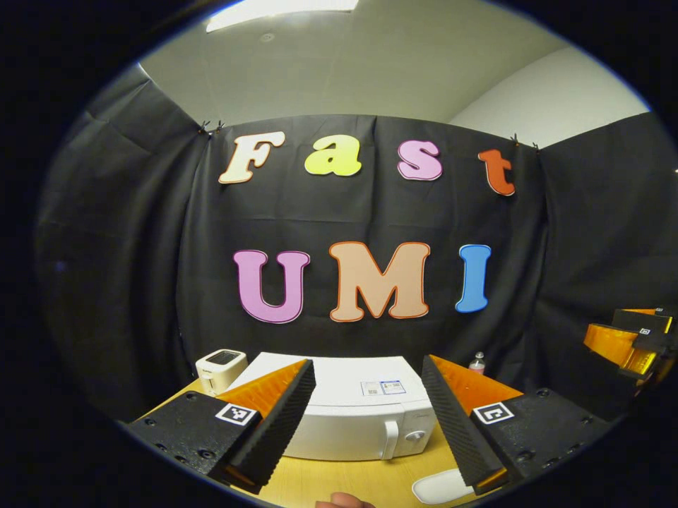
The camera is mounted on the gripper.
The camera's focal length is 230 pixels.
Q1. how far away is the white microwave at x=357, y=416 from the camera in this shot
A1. I'd say 28.0 cm.

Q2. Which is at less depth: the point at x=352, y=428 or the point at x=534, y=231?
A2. The point at x=352, y=428 is closest.

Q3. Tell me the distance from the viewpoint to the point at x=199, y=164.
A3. Roughly 86.4 cm from the viewpoint.

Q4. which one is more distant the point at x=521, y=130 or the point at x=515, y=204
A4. Probably the point at x=521, y=130.

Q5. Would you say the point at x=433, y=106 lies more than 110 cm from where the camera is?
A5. yes

